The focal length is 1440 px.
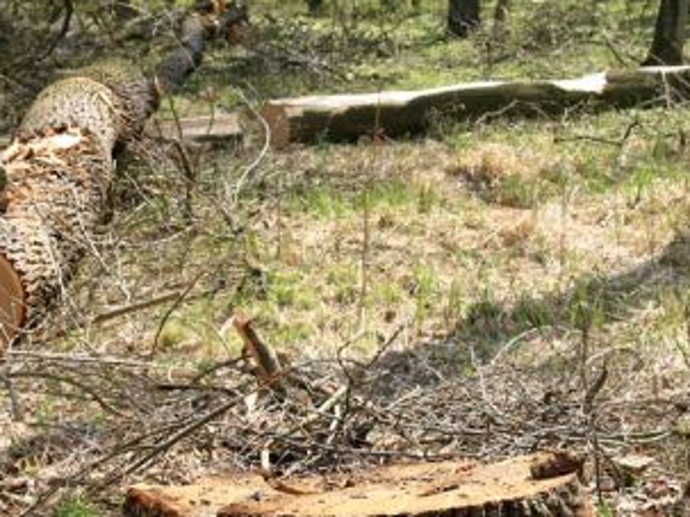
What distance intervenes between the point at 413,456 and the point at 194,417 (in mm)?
917

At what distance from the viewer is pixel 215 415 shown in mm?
5100

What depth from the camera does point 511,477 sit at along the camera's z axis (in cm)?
391

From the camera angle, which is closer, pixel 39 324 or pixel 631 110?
pixel 39 324

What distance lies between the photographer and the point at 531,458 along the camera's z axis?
4017 mm

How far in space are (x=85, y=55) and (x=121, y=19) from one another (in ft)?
15.1

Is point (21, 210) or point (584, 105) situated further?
point (584, 105)

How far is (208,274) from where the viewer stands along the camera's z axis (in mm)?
8691

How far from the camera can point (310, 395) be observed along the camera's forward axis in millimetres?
5862

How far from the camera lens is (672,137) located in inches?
476

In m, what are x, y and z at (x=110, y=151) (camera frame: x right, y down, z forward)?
(-1.61, -0.74, 10.05)

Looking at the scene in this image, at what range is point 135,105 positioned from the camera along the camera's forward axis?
11194 millimetres

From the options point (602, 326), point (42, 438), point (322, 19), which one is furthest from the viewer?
point (322, 19)

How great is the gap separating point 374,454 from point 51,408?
2.09m

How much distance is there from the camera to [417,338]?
7.70 m

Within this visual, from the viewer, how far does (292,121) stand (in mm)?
12527

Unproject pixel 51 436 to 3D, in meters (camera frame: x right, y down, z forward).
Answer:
(-1.28, 0.78, 6.31)

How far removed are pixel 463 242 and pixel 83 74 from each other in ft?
11.7

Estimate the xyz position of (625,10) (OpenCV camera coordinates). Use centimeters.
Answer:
(453, -401, 2335)

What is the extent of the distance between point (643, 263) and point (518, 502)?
546cm

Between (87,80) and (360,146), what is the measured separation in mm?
2630

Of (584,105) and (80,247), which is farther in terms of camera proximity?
(584,105)

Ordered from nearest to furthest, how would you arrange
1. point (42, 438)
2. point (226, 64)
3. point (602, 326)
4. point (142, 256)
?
point (42, 438) < point (602, 326) < point (142, 256) < point (226, 64)
